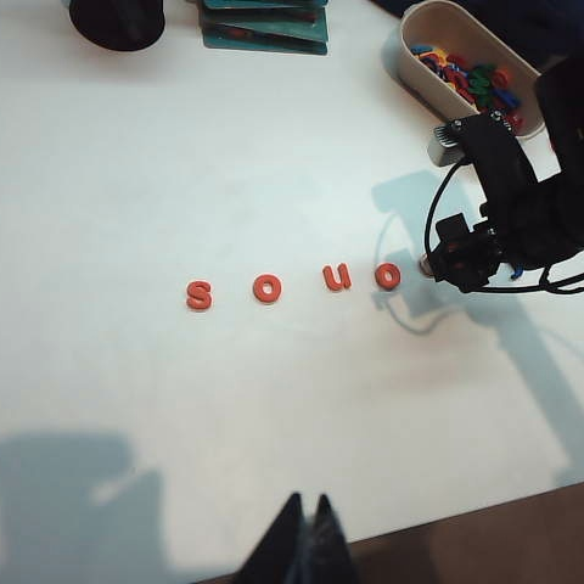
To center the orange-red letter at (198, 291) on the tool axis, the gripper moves 12.9 centimetres to the left and 14.1 centimetres down.
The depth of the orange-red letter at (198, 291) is 45.8 centimetres.
